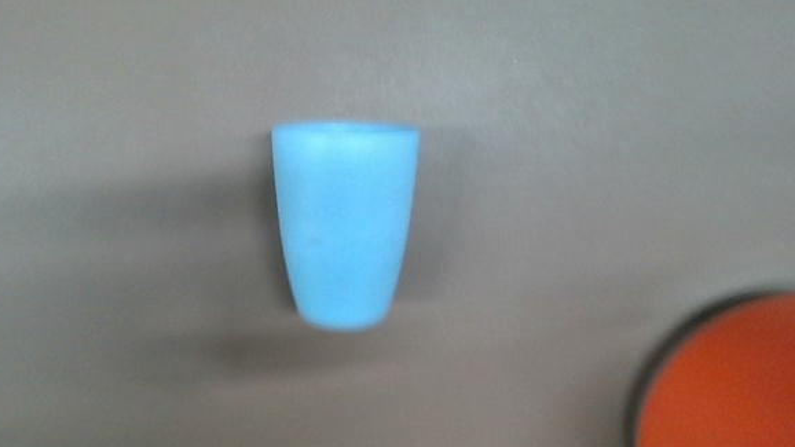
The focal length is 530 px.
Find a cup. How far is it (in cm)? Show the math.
Pixel: (345, 227)
Edges: (279, 226), (409, 226)
Apparent span = 409 - 279 = 130 px
Physical span ~ 6.7 cm
Distance = focal length * physical span / apparent span = 530 * 6.7 / 130 = 27.3 cm
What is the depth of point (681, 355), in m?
0.324
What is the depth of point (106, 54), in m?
0.285
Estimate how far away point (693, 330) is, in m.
0.336
